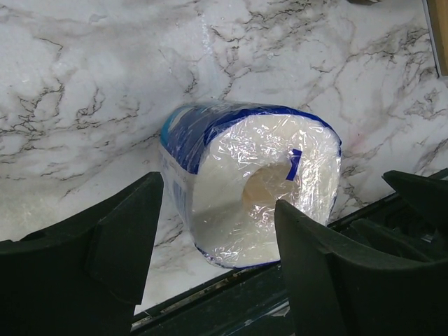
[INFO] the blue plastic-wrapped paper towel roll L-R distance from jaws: right by 1.2 cm
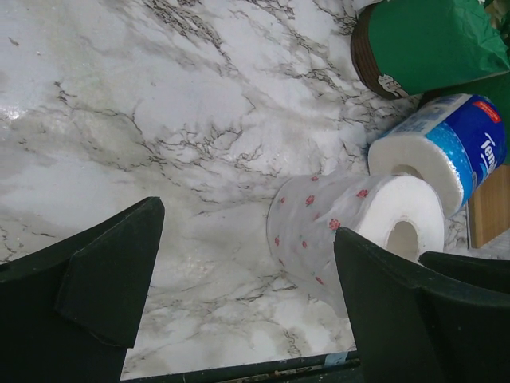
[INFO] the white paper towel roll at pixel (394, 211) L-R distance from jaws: right by 10.7 cm
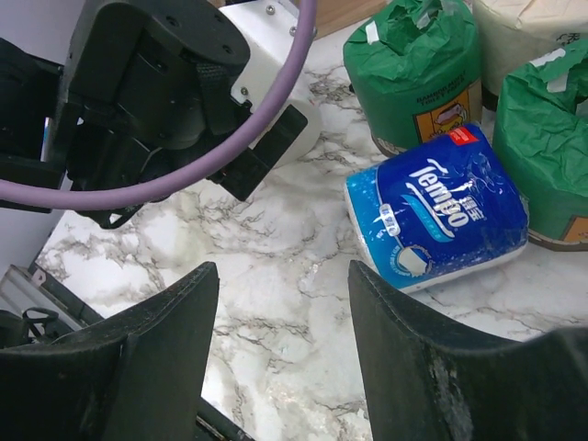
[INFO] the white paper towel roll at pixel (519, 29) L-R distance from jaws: right by 17.2 cm
